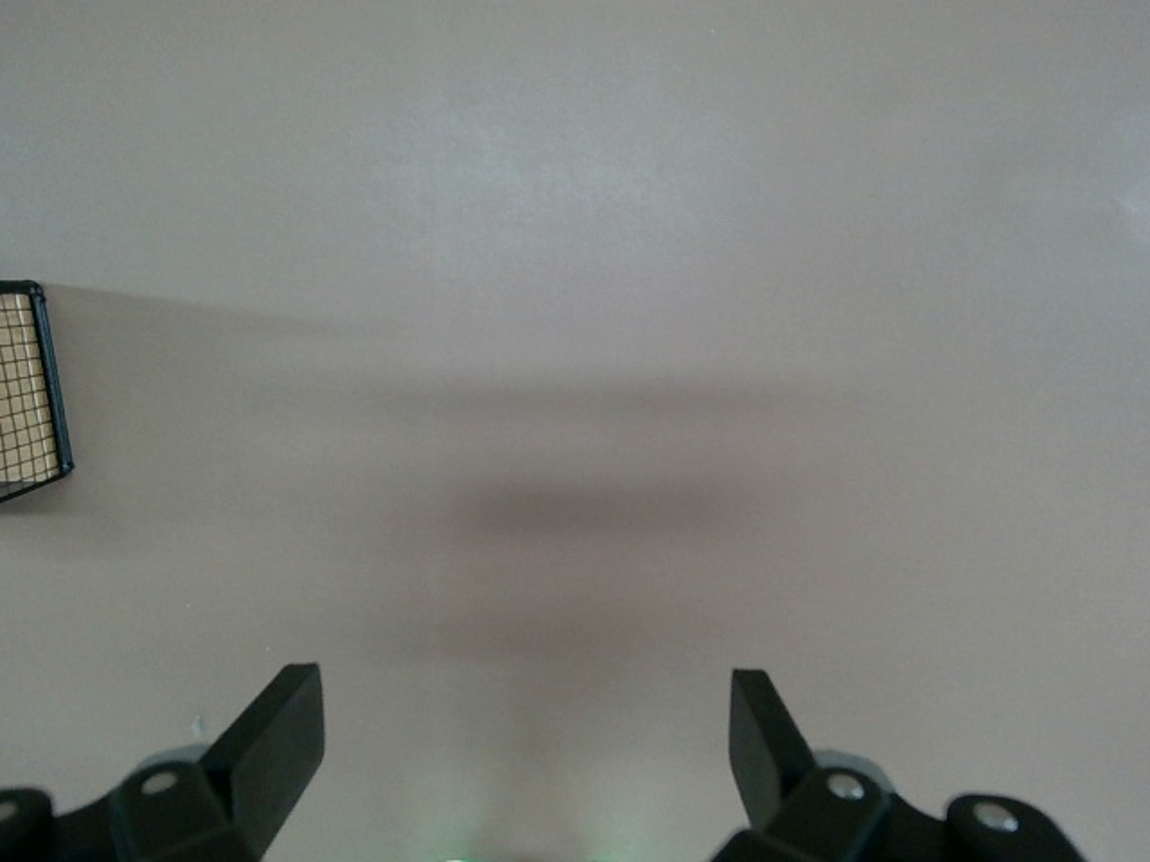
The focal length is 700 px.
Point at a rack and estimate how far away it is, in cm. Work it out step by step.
Location: (27, 395)
Opposite edges: (36, 282), (36, 487)
Apparent size = 487 - 282 = 205 px
True size ≈ 16.2 cm
Depth = focal length * true size / apparent size = 700 * 16.2 / 205 = 55.3 cm
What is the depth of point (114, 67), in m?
0.506
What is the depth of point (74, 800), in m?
0.649
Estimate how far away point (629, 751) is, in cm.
64.9
